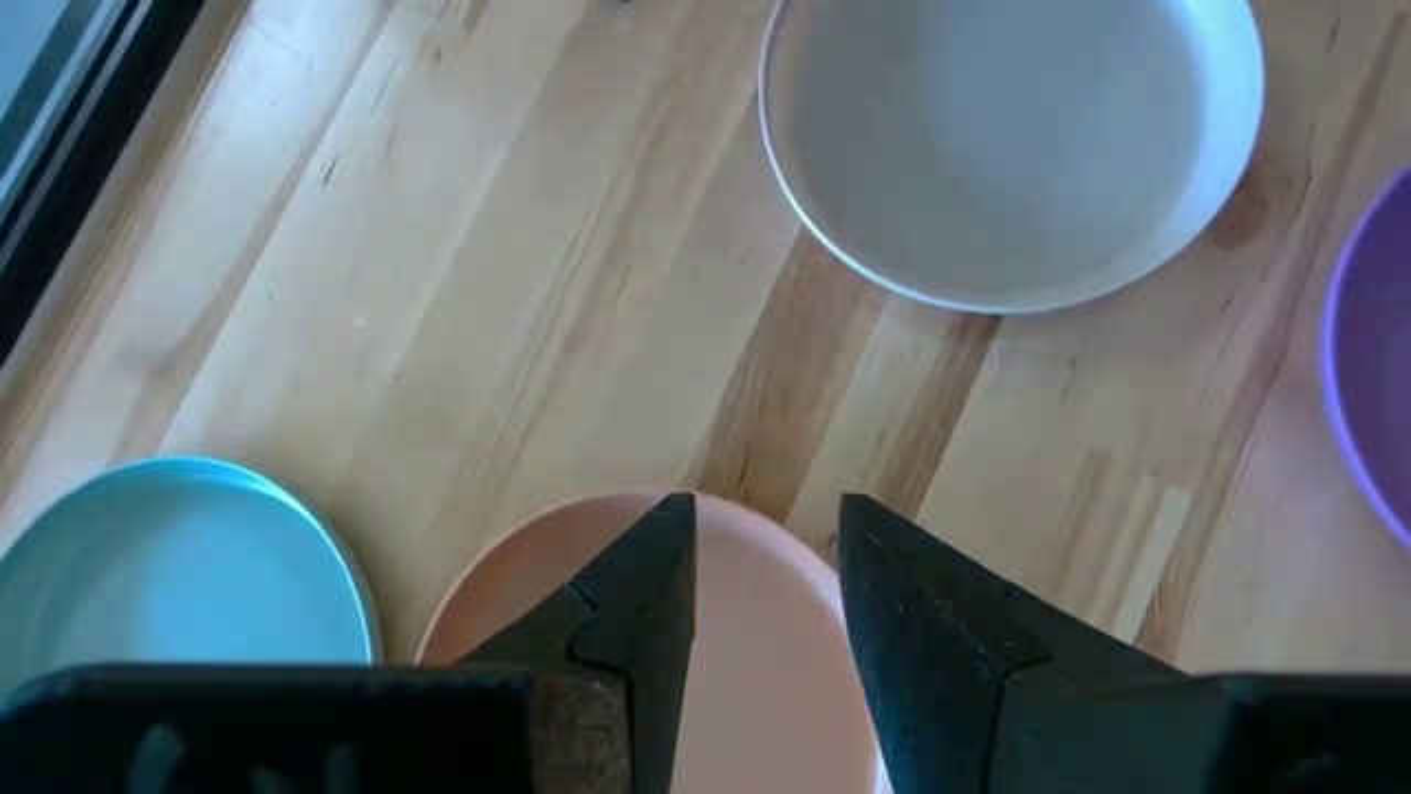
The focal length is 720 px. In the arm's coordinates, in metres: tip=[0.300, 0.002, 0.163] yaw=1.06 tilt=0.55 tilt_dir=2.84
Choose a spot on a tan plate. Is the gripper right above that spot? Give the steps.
Tan plate: at (728, 642)
Where the gripper would land: (795, 535)
Gap right in the picture ≈ -0.028 m
Gap up in the picture ≈ -0.041 m
Picture right, in the arm's axes = (cos(yaw), sin(yaw)) = (cos(1.06), sin(1.06)) = (0.489, 0.872)
Picture up, in the arm's axes = (-sin(yaw), cos(yaw)) = (-0.872, 0.489)
Move = gap right · picture right + gap up · picture up = -0.028 · (0.489, 0.872) + (-0.041) · (-0.872, 0.489) = (0.022, -0.044) m
New position = tip + move = (0.300, 0.002) + (0.022, -0.044) = (0.322, -0.042) m
Length of the move = √(0.022² + (-0.044)²) = 0.049 m
Lined up (within 0.02 m)? 0.049 ≥ 0.02, so no
